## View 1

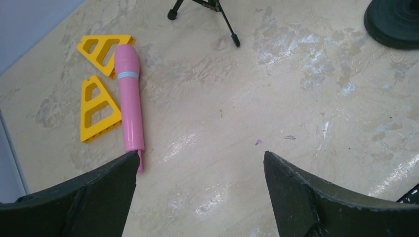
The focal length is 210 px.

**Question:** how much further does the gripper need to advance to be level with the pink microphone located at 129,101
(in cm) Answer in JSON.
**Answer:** {"answer_cm": 18.7}

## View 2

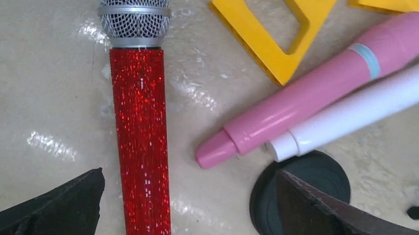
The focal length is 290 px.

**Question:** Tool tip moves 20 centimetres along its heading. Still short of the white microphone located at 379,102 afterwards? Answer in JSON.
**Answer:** {"answer": false}

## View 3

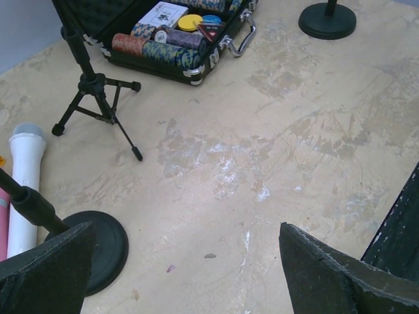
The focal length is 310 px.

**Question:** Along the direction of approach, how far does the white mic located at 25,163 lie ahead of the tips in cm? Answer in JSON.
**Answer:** {"answer_cm": 22.5}

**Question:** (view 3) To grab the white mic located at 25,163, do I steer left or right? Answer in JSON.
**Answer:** {"answer": "left"}

